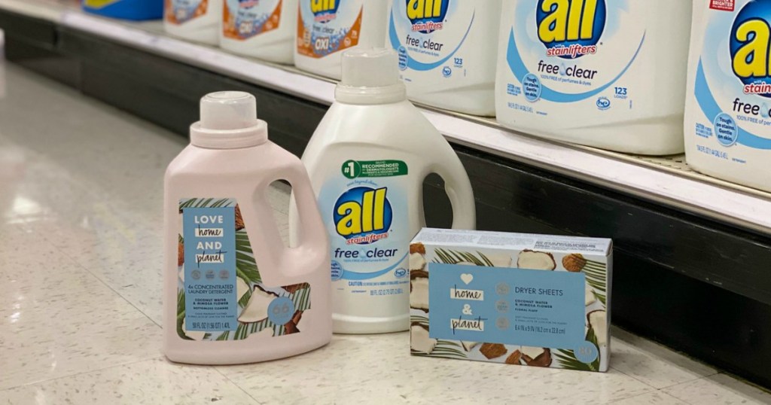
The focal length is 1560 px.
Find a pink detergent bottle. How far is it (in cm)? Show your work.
Position in the image: (239, 247)
Edges: (223, 92), (251, 360)
Span in pixels = √((251 - 223)² + (360 - 92)²) = 269 px
Actual span ≈ 24.5 cm
Depth = focal length · actual span / span in pixels = 1560 · 24.5 / 269 = 142.1 cm
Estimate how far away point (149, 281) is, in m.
1.68
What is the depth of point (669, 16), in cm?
145.2
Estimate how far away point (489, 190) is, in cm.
162.5
